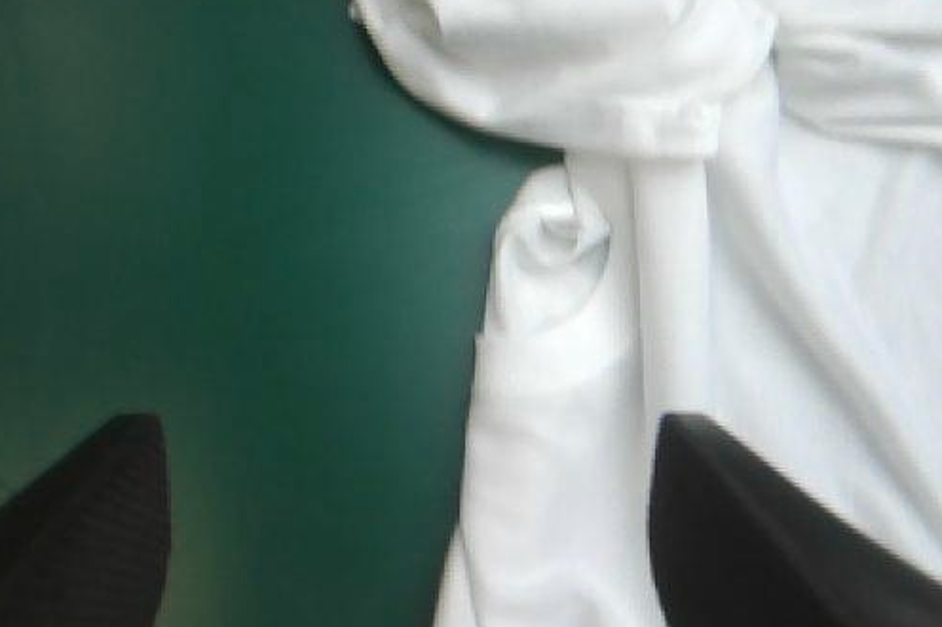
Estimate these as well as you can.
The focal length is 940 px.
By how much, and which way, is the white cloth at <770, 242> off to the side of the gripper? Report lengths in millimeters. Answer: Should be 145 mm right.
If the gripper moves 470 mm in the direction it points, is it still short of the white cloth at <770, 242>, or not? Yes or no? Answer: no
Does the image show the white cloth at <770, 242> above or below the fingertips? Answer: The white cloth at <770, 242> appears above the fingertips in the image.
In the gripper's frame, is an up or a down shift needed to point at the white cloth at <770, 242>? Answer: Shift down.
